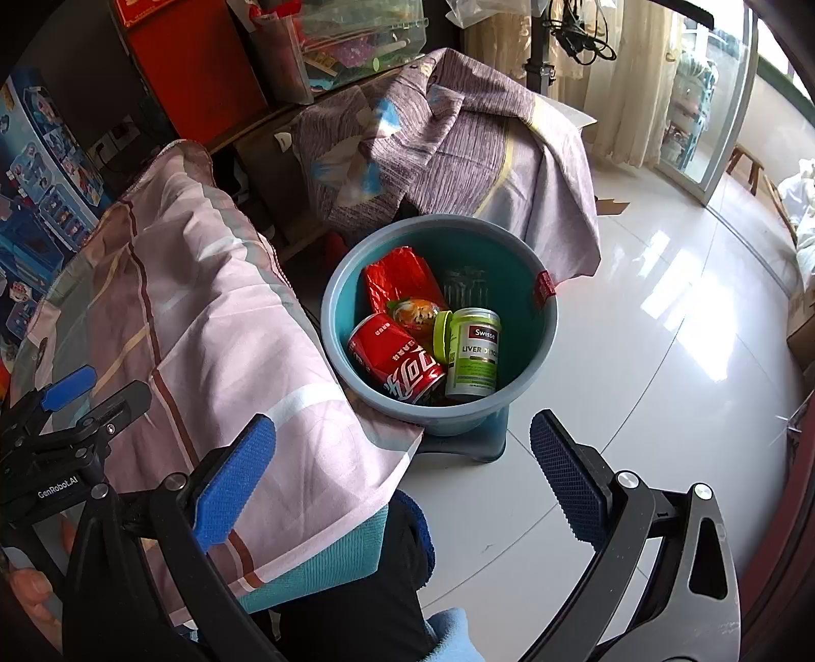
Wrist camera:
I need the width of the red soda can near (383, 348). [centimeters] 5.6 centimeters
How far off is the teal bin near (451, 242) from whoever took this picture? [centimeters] 36.0 centimeters
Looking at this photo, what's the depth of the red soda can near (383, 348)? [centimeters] 30.6 centimeters
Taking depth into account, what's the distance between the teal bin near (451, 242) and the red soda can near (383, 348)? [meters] 0.153 meters
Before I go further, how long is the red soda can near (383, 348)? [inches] 4.0 inches
